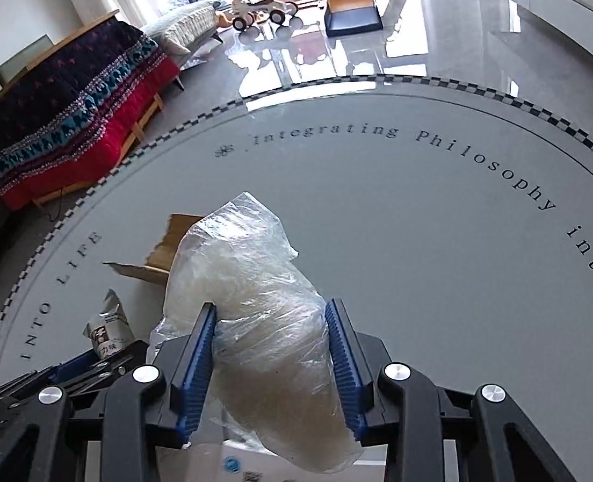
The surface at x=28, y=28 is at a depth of 1799mm.
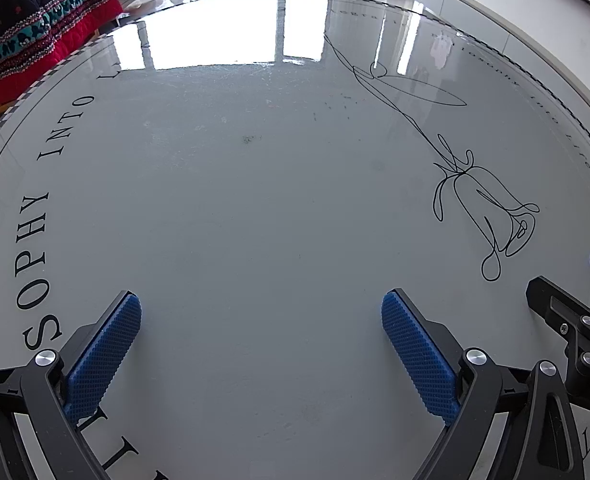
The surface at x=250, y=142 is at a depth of 167mm.
